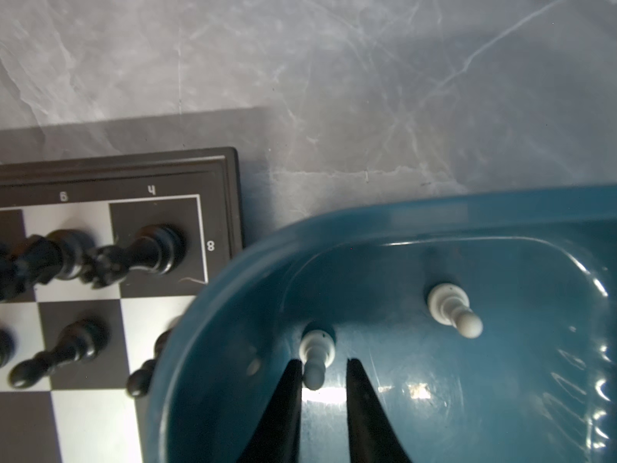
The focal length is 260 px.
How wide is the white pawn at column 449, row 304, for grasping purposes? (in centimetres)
Just about 1.4cm.
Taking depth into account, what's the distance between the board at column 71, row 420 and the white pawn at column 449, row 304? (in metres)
Roughly 0.163m in a straight line.
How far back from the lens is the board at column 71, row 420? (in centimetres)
About 10.9cm.
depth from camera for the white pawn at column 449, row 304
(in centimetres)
Roughly 10.3cm from the viewpoint.
